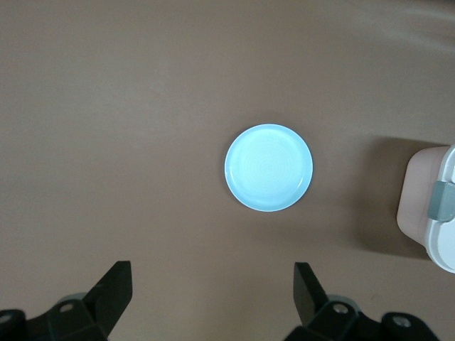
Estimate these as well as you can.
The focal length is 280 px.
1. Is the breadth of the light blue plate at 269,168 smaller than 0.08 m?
No.
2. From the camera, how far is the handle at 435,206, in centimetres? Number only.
45.3
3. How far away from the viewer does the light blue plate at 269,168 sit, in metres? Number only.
0.592
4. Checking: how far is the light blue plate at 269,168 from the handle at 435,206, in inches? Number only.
11.7
